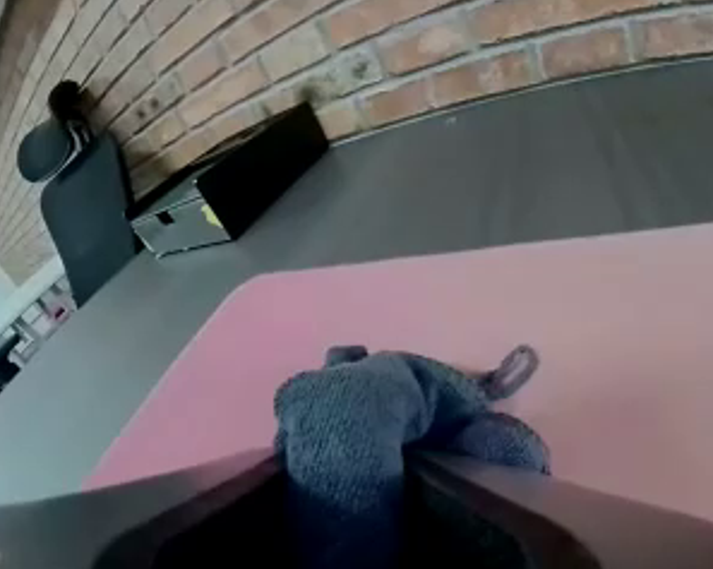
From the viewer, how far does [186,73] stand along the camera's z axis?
550 millimetres

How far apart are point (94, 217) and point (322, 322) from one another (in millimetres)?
785

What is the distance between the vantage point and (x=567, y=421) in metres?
0.11

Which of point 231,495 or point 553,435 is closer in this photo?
point 231,495

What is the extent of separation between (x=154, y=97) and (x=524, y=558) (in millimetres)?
822

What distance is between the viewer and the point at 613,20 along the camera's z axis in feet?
0.96

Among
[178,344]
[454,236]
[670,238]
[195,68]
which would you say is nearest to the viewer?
[670,238]

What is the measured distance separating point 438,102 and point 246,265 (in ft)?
1.08

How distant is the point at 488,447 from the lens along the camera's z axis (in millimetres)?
102

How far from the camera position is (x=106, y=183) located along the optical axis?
641 mm

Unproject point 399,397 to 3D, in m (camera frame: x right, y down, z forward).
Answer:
(0.012, 0.032, 0.100)

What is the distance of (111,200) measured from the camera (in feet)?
2.13

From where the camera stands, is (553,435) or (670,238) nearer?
(553,435)

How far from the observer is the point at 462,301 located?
173 millimetres

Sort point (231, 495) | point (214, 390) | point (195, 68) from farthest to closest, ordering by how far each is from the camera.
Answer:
1. point (195, 68)
2. point (214, 390)
3. point (231, 495)

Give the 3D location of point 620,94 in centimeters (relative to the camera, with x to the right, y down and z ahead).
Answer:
(25.3, -17.8, 27.4)

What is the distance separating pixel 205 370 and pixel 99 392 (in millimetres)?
129

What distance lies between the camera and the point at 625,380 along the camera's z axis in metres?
0.11

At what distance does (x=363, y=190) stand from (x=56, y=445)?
0.35 metres

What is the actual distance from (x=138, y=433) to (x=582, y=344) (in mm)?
242

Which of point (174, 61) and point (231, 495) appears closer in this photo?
point (231, 495)

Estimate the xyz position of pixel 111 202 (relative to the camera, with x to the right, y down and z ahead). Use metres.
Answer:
(-0.508, -0.166, 0.653)

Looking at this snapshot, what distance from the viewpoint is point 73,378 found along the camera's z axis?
0.30m
